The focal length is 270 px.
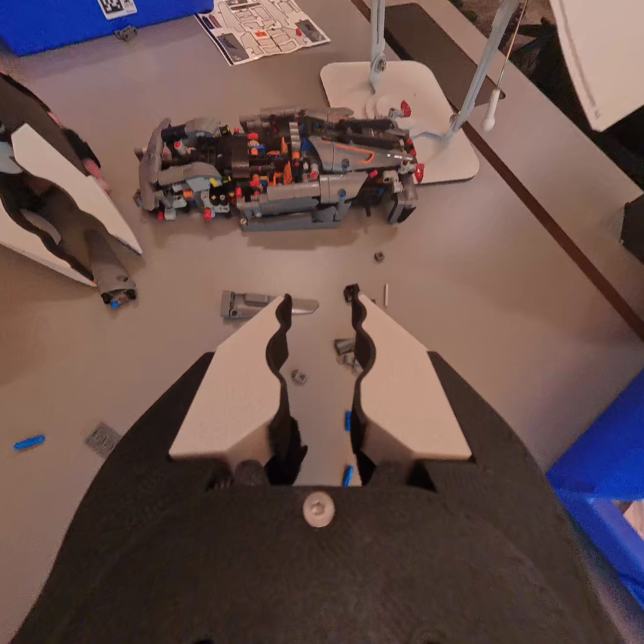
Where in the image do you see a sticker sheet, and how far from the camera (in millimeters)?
(261, 28), 397 millimeters

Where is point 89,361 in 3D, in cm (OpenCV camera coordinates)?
(-19.2, 3.3, 22.3)

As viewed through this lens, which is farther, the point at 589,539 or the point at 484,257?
the point at 484,257

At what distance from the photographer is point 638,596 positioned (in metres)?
0.178

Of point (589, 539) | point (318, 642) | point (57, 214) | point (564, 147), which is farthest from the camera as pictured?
point (564, 147)

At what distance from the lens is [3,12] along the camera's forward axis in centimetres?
29.6

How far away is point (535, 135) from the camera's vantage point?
1.242 ft

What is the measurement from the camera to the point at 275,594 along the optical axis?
4.0 cm

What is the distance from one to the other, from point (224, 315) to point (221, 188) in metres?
0.125

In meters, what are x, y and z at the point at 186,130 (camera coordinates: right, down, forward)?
(-0.128, -0.181, 0.255)

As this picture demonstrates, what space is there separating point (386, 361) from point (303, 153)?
0.241 m

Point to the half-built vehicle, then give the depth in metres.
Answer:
[278,170], 0.279 metres

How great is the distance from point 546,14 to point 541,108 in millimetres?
297

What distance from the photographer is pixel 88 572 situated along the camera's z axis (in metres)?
0.045

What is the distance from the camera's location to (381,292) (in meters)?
0.272

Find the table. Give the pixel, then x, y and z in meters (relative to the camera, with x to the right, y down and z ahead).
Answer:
(488,313), at (0.169, -0.008, 0.275)

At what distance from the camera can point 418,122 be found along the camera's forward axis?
0.352m

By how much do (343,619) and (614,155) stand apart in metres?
1.003

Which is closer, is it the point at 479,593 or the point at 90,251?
the point at 479,593

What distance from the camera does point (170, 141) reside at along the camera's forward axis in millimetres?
263
